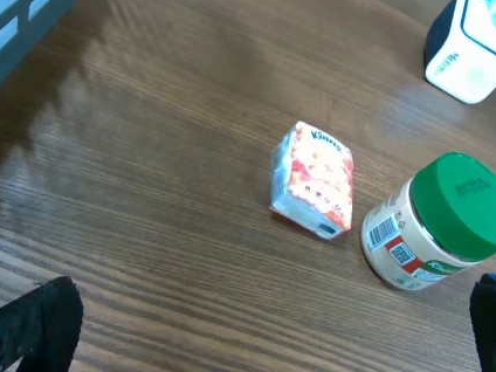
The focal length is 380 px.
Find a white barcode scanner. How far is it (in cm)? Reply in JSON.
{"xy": [468, 43], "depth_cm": 44.2}
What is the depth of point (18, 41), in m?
0.22
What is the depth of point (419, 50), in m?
0.52
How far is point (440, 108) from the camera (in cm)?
45.3
